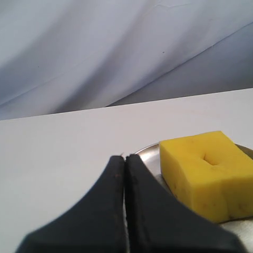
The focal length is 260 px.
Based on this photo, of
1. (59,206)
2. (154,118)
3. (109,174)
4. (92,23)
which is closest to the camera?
(109,174)

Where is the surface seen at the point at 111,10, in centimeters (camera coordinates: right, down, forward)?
(-3.7, -27.5, 60.4)

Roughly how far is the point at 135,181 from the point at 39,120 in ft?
1.62

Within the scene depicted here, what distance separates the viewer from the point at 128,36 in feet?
2.12

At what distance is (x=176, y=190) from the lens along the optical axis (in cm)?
27.1

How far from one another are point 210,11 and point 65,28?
1.156 feet

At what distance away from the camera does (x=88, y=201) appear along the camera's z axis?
7.8 centimetres

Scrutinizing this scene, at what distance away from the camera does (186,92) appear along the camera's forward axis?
0.77 metres

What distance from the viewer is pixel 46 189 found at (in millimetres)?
357

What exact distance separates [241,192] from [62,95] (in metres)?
0.57

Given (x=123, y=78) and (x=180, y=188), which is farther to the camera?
(x=123, y=78)

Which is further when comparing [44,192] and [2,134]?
[2,134]

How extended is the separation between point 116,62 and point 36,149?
0.34 meters

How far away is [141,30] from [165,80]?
0.549ft

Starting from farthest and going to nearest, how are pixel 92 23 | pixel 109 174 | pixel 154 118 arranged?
pixel 92 23, pixel 154 118, pixel 109 174

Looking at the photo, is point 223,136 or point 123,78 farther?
point 123,78

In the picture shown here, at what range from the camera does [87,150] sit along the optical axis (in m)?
0.43

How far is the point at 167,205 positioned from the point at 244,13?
2.276 feet

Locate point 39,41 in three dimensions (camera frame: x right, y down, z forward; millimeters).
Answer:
(-210, -206, 621)

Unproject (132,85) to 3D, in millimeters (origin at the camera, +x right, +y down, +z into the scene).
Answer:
(17, -119, 737)

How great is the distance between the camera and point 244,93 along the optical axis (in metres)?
0.53

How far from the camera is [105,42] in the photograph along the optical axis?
0.65 metres

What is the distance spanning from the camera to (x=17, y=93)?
0.68 m
